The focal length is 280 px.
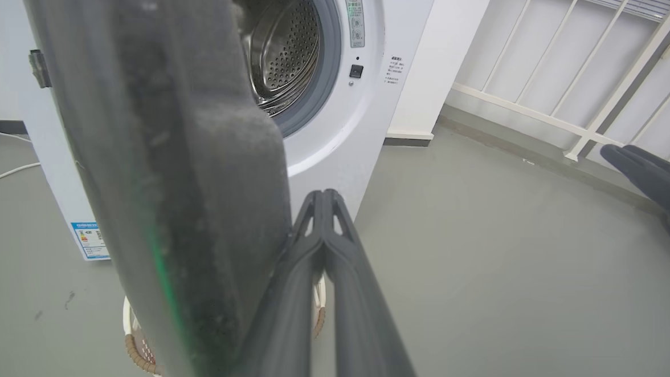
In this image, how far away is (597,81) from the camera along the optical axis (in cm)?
145.4

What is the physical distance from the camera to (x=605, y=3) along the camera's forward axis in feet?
4.211

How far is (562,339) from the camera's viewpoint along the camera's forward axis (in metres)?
0.703

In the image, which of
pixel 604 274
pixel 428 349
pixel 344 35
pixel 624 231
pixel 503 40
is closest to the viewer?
pixel 344 35

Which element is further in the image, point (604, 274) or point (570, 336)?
point (604, 274)

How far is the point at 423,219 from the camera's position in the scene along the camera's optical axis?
96.9 centimetres

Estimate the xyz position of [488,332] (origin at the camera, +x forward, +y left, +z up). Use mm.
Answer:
(682, -373, -351)

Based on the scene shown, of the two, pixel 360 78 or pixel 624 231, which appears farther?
pixel 624 231

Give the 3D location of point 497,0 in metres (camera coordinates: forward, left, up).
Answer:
(1.498, -0.913, 1.055)

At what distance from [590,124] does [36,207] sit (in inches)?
95.58

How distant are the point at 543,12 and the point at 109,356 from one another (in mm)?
2192

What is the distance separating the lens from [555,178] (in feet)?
4.803

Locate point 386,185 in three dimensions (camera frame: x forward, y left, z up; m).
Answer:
(1.091, -0.197, 0.011)

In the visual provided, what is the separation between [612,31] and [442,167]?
117.3 centimetres

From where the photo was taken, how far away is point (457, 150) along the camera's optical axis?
1.481m

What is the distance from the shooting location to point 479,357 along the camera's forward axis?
628 millimetres

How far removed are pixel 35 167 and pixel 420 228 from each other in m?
1.189

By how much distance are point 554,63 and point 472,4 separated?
84.7 centimetres

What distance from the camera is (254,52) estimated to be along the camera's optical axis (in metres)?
0.775

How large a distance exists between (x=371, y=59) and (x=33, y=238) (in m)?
0.849

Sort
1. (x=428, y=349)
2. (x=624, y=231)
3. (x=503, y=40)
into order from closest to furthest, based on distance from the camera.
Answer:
(x=428, y=349) < (x=624, y=231) < (x=503, y=40)

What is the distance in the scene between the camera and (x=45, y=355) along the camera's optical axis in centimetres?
46.1

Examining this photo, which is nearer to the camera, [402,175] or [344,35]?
[344,35]
